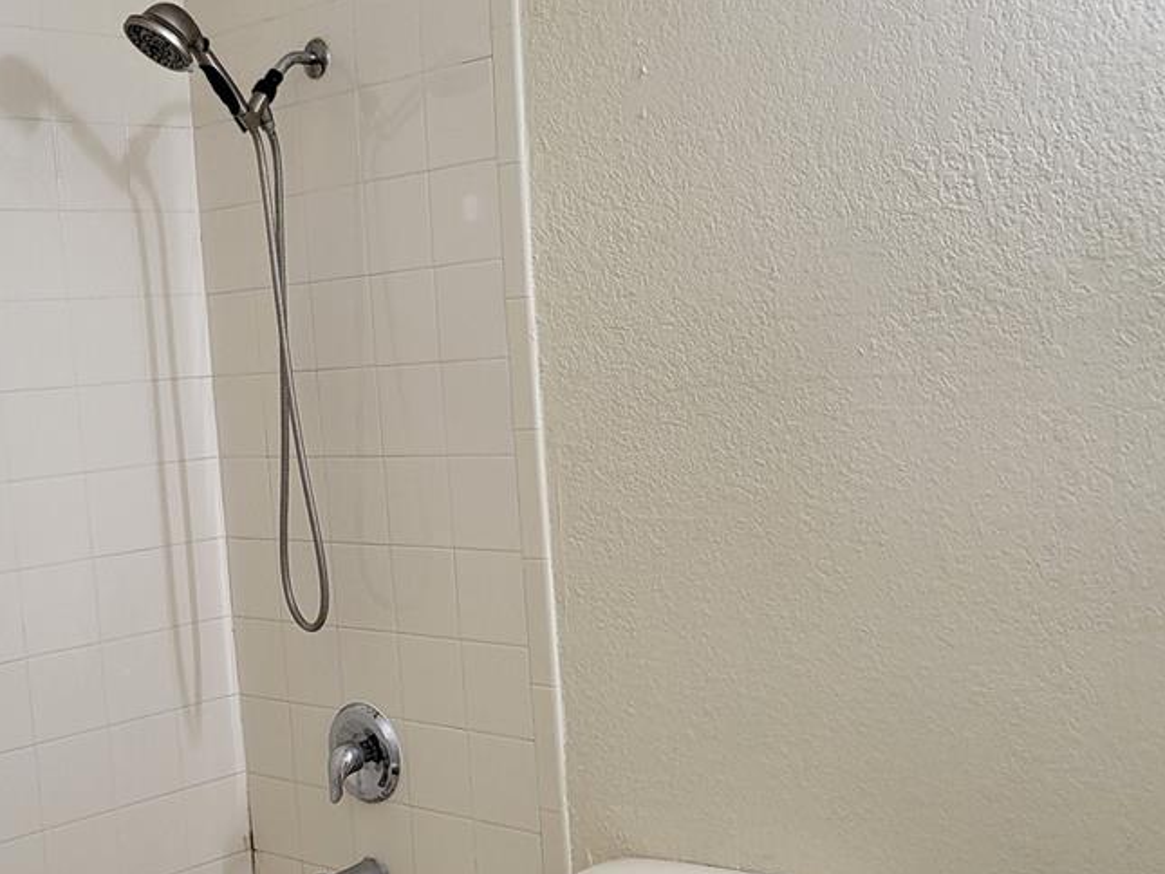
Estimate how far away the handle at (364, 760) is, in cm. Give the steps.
Opposite edges: (363, 703), (363, 805)
Actual span ≈ 17.7 cm
Apparent span = 805 − 703 = 102 px
Focal length ≈ 1630 px
Depth = focal length × actual span ÷ apparent span = 1630 × 17.7 ÷ 102 = 282.9 cm
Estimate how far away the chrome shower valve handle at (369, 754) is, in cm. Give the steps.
Opposite edges: (365, 703), (365, 805)
Actual span ≈ 17.8 cm
Apparent span = 805 − 703 = 102 px
Depth = focal length × actual span ÷ apparent span = 1630 × 17.8 ÷ 102 = 284.5 cm
